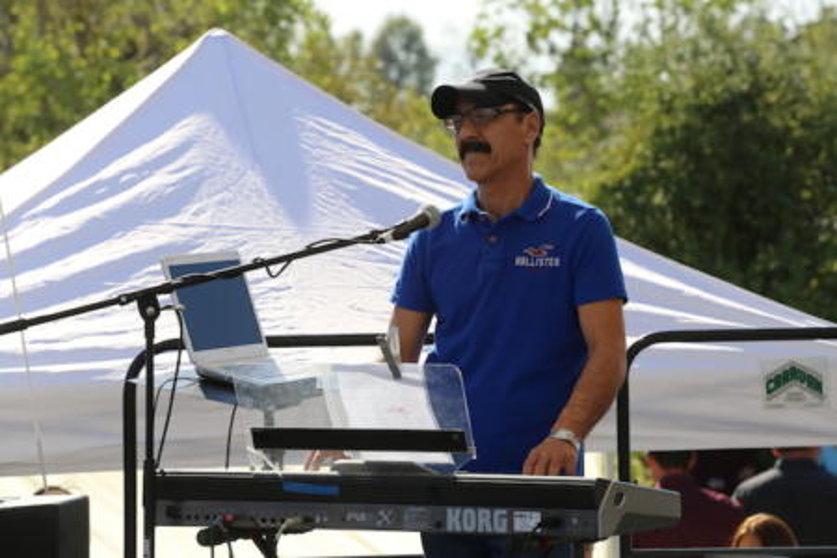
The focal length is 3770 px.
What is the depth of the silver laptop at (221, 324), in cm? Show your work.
Edges: (189, 255), (227, 381)
Actual size parallel to the image plane ≈ 32.9 cm
Size in the image = √((227 - 189)² + (381 - 255)²) = 132 px
Depth = focal length · actual size / size in the image = 3770 · 32.9 / 132 = 939.6 cm
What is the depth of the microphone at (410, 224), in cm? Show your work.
Edges: (383, 243), (438, 208)
Actual size parallel to the image plane ≈ 14.7 cm
Size in the image = √((438 - 383)² + (243 - 208)²) = 65 px
Depth = focal length · actual size / size in the image = 3770 · 14.7 / 65 = 852.6 cm
